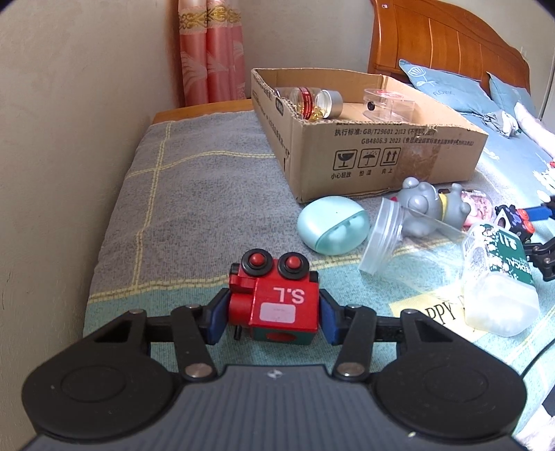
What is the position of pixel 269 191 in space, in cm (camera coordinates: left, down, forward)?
(0.6, -3.9, 23.8)

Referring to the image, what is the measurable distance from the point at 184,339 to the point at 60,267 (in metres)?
0.144

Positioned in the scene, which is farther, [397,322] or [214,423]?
[397,322]

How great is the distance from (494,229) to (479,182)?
7.21 inches

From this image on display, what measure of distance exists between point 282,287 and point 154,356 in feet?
0.296

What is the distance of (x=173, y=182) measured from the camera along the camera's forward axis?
9.63 inches

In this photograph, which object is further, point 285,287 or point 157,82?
point 157,82

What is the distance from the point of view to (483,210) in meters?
0.204

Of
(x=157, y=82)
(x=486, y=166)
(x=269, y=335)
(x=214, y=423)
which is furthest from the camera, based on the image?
(x=157, y=82)

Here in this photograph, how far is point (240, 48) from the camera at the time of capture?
864 mm

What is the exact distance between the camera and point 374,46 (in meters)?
1.016

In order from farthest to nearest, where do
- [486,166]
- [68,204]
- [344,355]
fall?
1. [486,166]
2. [68,204]
3. [344,355]

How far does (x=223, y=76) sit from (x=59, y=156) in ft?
1.959

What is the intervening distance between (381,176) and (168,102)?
52.4cm

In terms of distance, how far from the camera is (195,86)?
23.60 inches

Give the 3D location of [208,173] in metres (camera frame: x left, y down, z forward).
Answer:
(0.068, -0.060, 0.253)

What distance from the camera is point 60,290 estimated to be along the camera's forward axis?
13.4 cm

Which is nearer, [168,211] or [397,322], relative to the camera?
[397,322]

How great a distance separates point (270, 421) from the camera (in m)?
0.043

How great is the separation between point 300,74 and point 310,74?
0.061 ft

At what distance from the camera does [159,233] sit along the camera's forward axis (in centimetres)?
19.8

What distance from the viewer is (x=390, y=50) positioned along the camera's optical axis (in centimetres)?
99.6

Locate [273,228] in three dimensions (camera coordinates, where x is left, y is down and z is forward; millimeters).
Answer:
(2, -4, 206)
